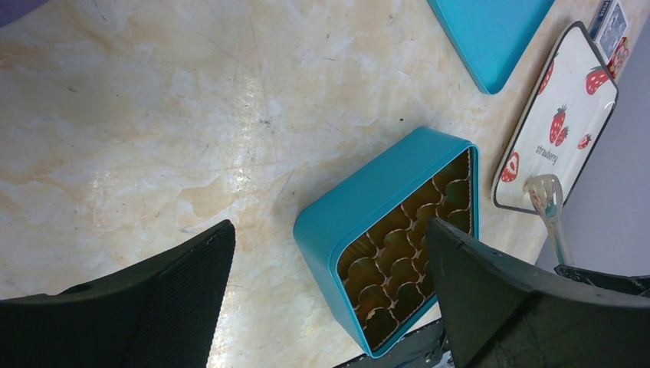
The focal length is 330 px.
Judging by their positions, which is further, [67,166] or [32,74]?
[67,166]

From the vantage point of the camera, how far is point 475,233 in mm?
384

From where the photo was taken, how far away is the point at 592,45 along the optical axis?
0.48 metres

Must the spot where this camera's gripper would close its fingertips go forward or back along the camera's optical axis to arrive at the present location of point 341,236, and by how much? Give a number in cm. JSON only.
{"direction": "forward", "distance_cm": 10.3}

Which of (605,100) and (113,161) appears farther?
(605,100)

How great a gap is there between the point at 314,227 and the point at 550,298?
0.21 meters

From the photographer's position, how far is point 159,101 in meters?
0.19

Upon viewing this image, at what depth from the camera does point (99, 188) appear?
0.19 metres

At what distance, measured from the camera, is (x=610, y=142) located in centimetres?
69.3

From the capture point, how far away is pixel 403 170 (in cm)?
28.8

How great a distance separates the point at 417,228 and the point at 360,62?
164mm

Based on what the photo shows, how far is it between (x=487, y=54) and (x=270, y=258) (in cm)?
31.4

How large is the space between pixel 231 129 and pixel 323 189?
10.2 cm

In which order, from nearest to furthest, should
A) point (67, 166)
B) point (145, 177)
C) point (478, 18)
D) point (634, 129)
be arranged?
point (67, 166), point (145, 177), point (478, 18), point (634, 129)

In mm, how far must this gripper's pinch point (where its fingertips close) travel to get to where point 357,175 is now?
160

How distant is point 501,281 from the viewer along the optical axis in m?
0.08

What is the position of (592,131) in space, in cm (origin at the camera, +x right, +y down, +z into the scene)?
(51.8, -10.4, 64.8)

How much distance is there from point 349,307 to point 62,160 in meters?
0.23

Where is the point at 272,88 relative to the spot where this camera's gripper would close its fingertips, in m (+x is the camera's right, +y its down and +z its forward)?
(-0.041, -0.086, 0.082)

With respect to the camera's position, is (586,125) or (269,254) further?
(586,125)

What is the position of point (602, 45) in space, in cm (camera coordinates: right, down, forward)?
(41.2, -21.0, 49.6)

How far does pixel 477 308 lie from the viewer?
0.10 metres

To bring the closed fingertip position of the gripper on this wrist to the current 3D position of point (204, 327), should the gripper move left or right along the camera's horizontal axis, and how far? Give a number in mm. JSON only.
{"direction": "left", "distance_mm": 43}

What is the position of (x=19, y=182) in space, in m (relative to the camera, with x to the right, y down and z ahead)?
(-0.161, -0.001, 0.169)

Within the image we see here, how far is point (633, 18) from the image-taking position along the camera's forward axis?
0.58 metres

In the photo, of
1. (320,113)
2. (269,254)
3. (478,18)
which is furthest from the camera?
(478,18)

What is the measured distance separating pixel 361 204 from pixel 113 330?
8.59 inches
